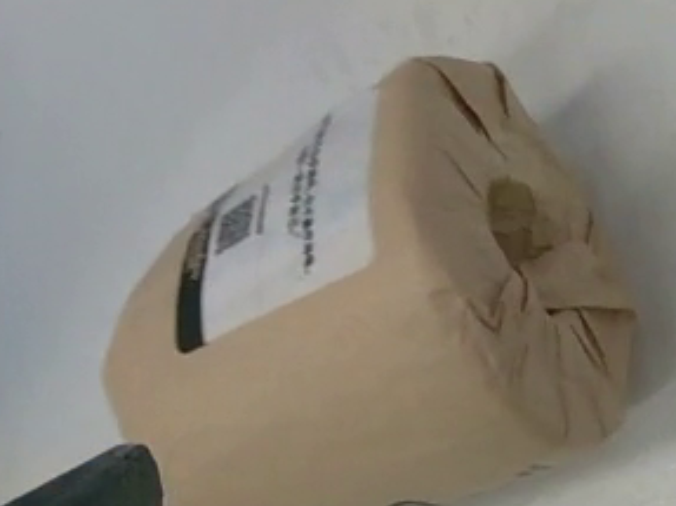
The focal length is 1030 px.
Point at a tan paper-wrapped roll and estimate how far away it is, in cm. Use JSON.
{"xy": [375, 333], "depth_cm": 22.8}
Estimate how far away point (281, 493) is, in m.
0.264
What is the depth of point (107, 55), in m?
0.458
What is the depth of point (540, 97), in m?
0.330
